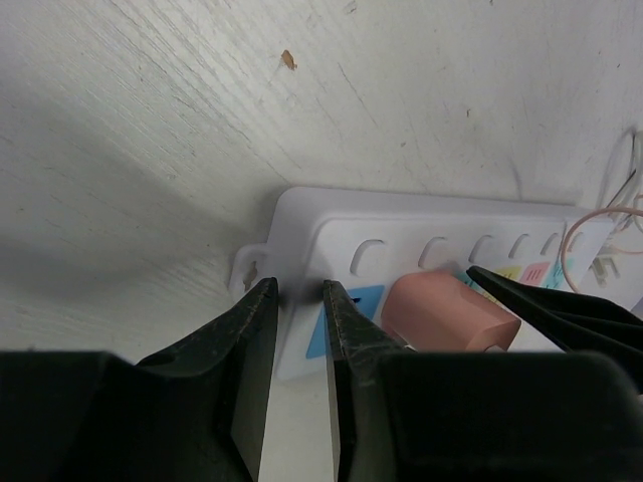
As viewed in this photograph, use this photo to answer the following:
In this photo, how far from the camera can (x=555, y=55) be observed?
0.693 ft

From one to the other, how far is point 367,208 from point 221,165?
56mm

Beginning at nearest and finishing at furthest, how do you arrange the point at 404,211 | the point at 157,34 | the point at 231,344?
the point at 231,344 → the point at 157,34 → the point at 404,211

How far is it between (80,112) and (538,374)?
0.119 meters

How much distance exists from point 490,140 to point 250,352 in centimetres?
18.4

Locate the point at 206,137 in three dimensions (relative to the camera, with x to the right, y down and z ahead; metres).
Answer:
(-0.035, -0.035, 0.128)

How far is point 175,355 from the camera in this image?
7.6 cm

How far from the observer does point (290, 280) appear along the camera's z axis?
14.4 cm

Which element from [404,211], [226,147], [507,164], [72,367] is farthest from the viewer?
[507,164]

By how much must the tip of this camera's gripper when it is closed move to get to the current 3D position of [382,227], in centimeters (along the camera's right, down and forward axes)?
(3.2, -2.3, 0.2)

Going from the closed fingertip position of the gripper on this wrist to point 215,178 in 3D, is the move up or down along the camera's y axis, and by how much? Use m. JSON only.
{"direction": "up", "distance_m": 0.040}

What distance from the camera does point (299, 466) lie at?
0.907 ft

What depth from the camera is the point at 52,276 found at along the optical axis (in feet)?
0.401

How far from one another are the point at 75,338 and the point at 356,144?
0.422ft

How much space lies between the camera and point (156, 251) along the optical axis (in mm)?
137

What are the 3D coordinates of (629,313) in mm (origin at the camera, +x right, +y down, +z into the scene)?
(149, 33, 184)

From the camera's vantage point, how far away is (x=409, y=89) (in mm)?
166

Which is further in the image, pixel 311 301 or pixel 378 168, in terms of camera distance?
pixel 378 168

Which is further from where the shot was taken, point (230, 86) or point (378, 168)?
point (378, 168)

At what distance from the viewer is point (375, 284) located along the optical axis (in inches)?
6.53

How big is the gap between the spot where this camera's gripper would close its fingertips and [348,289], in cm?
2.1

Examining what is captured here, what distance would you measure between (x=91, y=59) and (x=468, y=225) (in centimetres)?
16.1

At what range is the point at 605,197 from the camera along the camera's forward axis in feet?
1.167

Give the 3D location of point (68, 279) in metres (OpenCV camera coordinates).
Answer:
(-0.079, 0.011, 0.125)

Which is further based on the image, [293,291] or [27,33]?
[293,291]

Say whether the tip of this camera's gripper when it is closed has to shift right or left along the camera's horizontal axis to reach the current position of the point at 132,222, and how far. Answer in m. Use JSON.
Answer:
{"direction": "left", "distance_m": 0.054}

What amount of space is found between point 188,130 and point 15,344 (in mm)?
89
